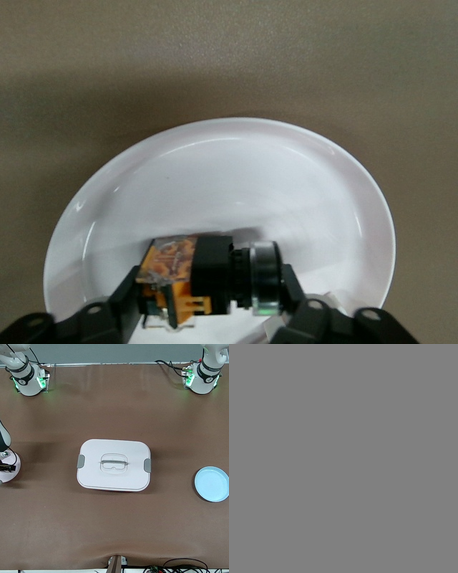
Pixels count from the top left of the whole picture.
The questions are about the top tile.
1. What's the camera depth reading for the orange switch at (193, 276)? Tell me briefly.
Around 0.121 metres.
2. how about the white plate at (214, 164), is it farther than 0.21 metres from the camera
Return a boolean.
false
3. please estimate depth for the spot at (136, 92)
Tell me briefly.
0.126 metres, roughly.
4. The spot at (306, 298): less than 0.08 metres from camera? Return a boolean.
false
5. Give the 3D distance separating the white plate at (214, 164) and the orange switch at (193, 276). Tell me briefly.
About 0.053 metres.
